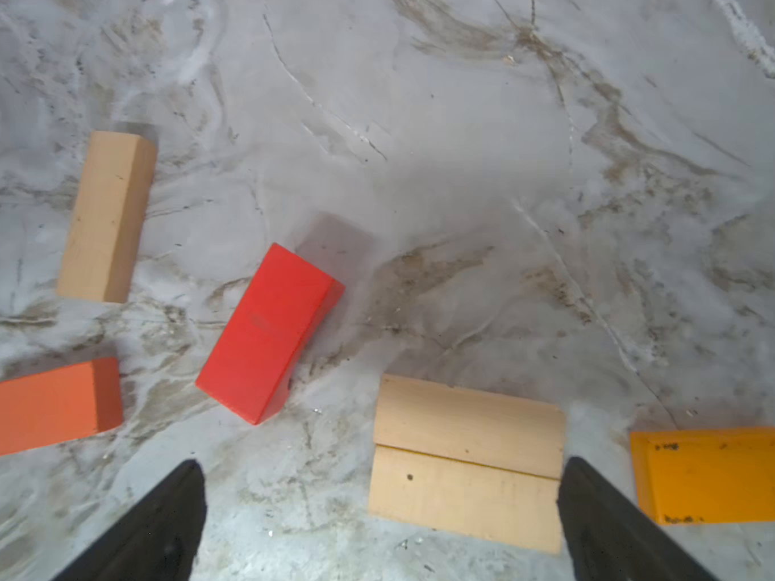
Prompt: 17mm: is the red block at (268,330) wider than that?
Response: Yes.

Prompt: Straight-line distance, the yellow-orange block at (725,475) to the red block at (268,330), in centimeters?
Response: Estimated: 18.1cm.

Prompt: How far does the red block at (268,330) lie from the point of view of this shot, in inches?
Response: Looks like 5.9in.

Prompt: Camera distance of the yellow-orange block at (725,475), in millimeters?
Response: About 144mm.

